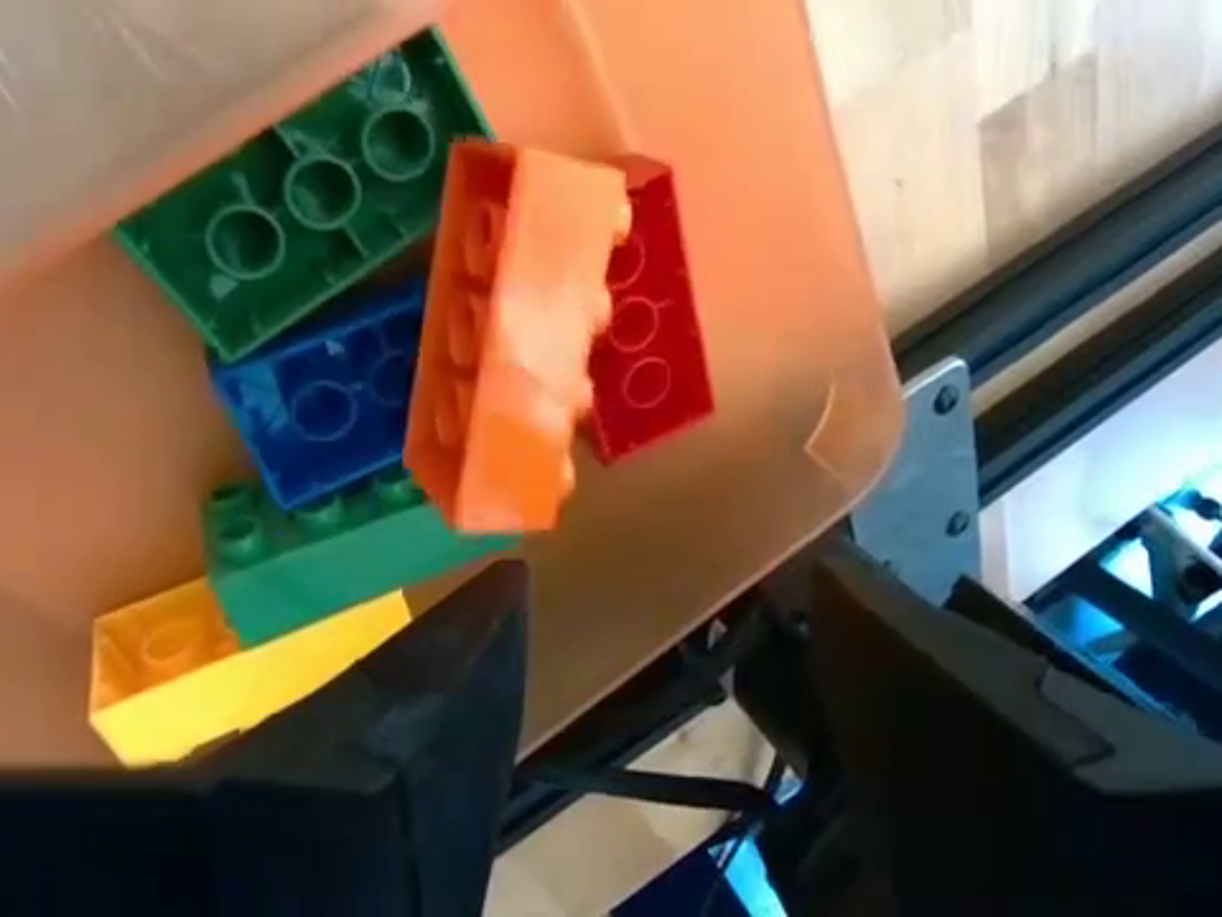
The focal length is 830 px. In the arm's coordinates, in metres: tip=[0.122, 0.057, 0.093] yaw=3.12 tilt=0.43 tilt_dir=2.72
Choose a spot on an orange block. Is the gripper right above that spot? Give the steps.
Orange block: at (535, 205)
Where the gripper would land: (566, 446)
Offset right in the image ≈ -0.002 m
Offset up in the image ≈ 0.041 m
Image right, in the arm's axes = (cos(yaw), sin(yaw)) = (cos(3.12), sin(3.12)) = (-1.000, 0.022)
Image up, in the arm's axes = (-sin(yaw), cos(yaw)) = (-0.022, -1.000)
Move = offset right · image right + offset up · image up = -0.002 · (-1.000, 0.022) + 0.041 · (-0.022, -1.000) = (0.001, -0.041) m
Target = tip + move = (0.122, 0.057) + (0.001, -0.041) = (0.123, 0.016) m
Length of the move = √(0.001² + (-0.041)²) = 0.041 m
Lined up (within 0.02 m)? 0.041 ≥ 0.02, so no
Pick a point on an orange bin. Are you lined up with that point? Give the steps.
Orange bin: at (14, 447)
Where the gripper would land: (566, 446)
Offset right in the image ≈ -0.095 m
Offset up in the image ≈ -0.007 m
Image right, in the arm's axes = (cos(yaw), sin(yaw)) = (cos(3.12), sin(3.12)) = (-1.000, 0.022)
Image up, in the arm's axes = (-sin(yaw), cos(yaw)) = (-0.022, -1.000)
Move = offset right · image right + offset up · image up = -0.095 · (-1.000, 0.022) + (-0.007) · (-0.022, -1.000) = (0.095, 0.005) m
Target = tip + move = (0.122, 0.057) + (0.095, 0.005) = (0.217, 0.062) m
Length of the move = √(0.095² + 0.005²) = 0.095 m
Lined up (within 0.02 m)? 0.095 ≥ 0.02, so no
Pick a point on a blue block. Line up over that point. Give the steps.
Blue block: at (314, 396)
Where the gripper would land: (566, 446)
Offset right in the image ≈ -0.039 m
Offset up in the image ≈ 0.001 m
Image right, in the arm's axes = (cos(yaw), sin(yaw)) = (cos(3.12), sin(3.12)) = (-1.000, 0.022)
Image up, in the arm's axes = (-sin(yaw), cos(yaw)) = (-0.022, -1.000)
Move = offset right · image right + offset up · image up = -0.039 · (-1.000, 0.022) + 0.001 · (-0.022, -1.000) = (0.039, -0.002) m
Target = tip + move = (0.122, 0.057) + (0.039, -0.002) = (0.161, 0.055) m
Length of the move = √(0.039² + (-0.002)²) = 0.039 m
Lined up before the move (within 0.02 m)? 0.039 ≥ 0.02, so no
